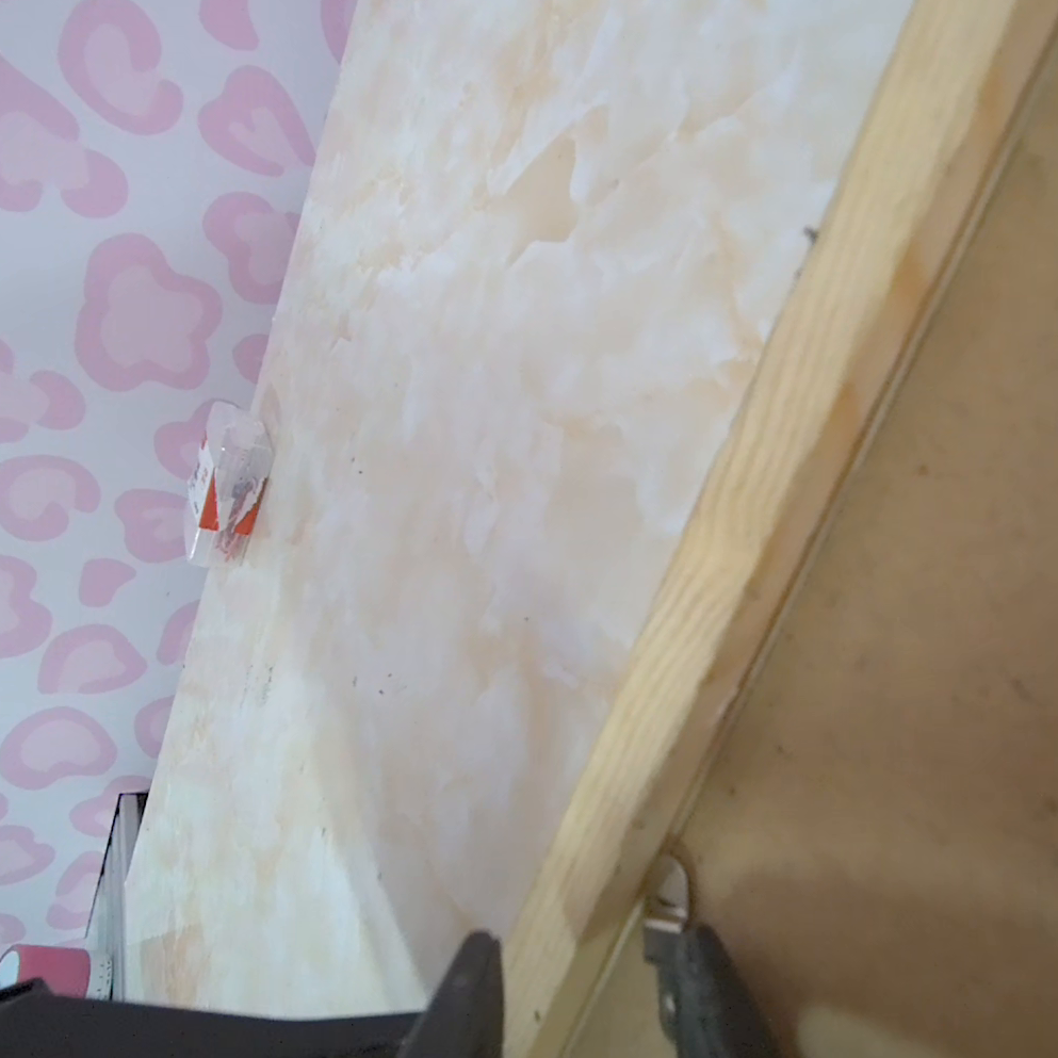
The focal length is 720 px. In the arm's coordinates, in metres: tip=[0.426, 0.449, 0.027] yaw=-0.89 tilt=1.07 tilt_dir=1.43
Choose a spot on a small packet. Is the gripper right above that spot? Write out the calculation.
Small packet: pixel (234, 461)
Spot straight below the gripper: (658, 952)
Gap right in the image ≈ -0.286 m
Gap up in the image ≈ 0.154 m
Image right, in the arm's axes = (cos(yaw), sin(yaw)) = (cos(-0.89), sin(-0.89)) = (0.629, -0.777)
Image up, in the arm's axes = (-sin(yaw), cos(yaw)) = (0.777, 0.629)
Move = gap right × image right + gap up × image up = -0.286 × (0.629, -0.777) + 0.154 × (0.777, 0.629) = (-0.060, 0.319) m
Target = tip + move = (0.426, 0.449) + (-0.060, 0.319) = (0.366, 0.768) m
Length of the move = √((-0.060)² + 0.319²) = 0.325 m
Lined up (within 0.02 m)? 0.325 ≥ 0.02, so no
